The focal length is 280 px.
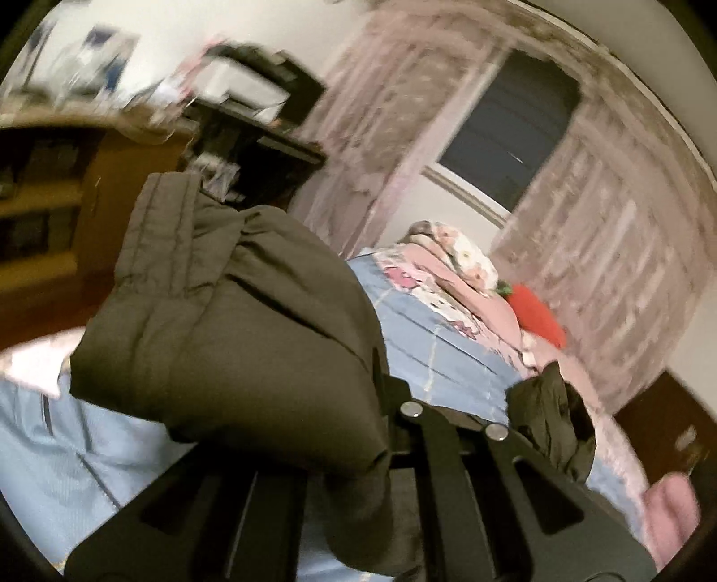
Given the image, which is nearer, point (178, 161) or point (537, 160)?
point (178, 161)

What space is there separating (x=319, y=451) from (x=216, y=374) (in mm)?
30

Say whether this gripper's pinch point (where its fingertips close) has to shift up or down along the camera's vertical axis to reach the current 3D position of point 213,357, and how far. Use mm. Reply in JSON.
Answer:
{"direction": "up", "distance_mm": 18}

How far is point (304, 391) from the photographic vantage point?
0.059 meters

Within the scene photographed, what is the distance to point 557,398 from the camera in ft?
1.363

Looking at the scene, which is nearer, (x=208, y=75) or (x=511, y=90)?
(x=208, y=75)

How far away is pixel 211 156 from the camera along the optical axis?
919 millimetres

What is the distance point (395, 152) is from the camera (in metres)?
1.327

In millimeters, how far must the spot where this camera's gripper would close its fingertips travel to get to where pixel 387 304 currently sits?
513

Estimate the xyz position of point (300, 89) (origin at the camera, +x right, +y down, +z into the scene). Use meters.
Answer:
(-0.351, -1.169, 1.321)

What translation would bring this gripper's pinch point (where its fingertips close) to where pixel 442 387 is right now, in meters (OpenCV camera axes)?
(0.148, 0.145, 0.312)

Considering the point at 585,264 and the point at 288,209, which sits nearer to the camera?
the point at 585,264

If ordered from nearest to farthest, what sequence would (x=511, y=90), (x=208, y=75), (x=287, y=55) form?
1. (x=208, y=75)
2. (x=287, y=55)
3. (x=511, y=90)

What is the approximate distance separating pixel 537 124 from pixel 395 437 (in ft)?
5.907

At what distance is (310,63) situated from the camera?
1.299 metres

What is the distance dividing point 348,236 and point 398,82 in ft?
3.121

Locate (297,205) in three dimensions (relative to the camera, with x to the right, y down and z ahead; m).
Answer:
(-0.368, -0.473, 1.584)

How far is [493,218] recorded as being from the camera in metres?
1.331

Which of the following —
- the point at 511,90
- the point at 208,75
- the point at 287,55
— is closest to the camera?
the point at 208,75

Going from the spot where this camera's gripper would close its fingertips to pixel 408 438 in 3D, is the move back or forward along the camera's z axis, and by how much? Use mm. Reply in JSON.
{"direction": "back", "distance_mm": 59}

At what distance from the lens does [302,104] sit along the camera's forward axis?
4.717 feet

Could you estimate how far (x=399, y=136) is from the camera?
4.241 feet

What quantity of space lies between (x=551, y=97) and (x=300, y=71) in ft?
4.984

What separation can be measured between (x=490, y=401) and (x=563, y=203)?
1239 millimetres

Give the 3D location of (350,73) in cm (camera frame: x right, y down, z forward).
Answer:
(-5.1, -134.4, 137.4)

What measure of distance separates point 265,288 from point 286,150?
1.328m

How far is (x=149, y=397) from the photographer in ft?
0.158
